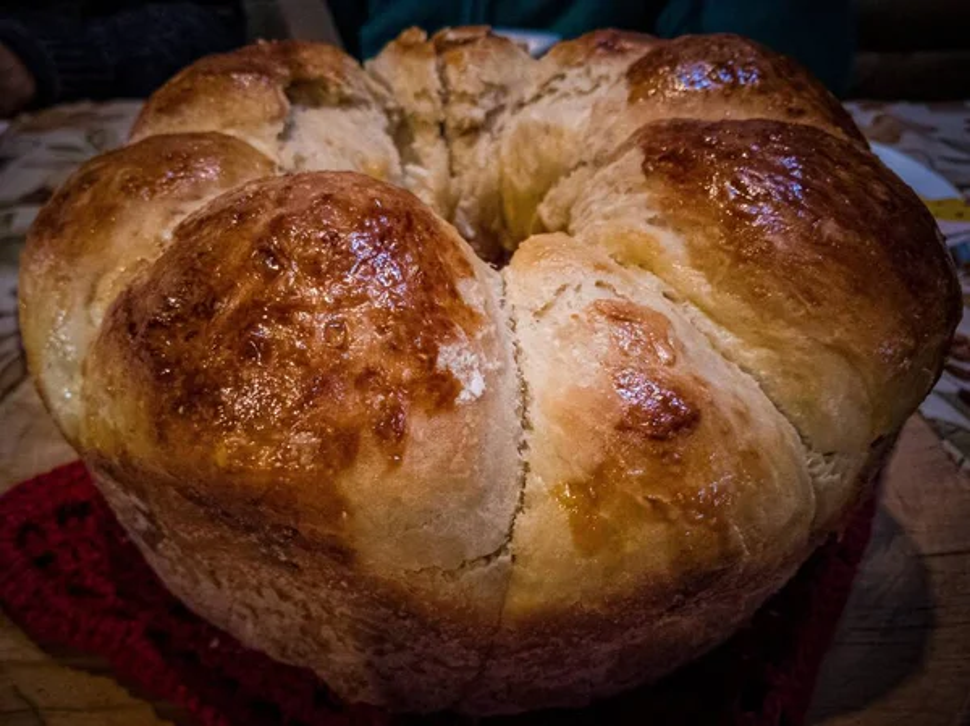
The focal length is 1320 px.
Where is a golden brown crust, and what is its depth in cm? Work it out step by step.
Position in the image: (474, 384)
Endpoints: (34, 371), (953, 325)
Apparent size = √((953 - 34)² + (371 - 325)²) = 920 px
Physical size ≈ 26.0 cm
Distance from the camera = focal length · physical size / apparent size = 1320 · 26.0 / 920 = 37.3 cm
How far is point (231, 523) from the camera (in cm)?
35.1
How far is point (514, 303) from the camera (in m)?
0.382
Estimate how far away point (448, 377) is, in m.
0.346
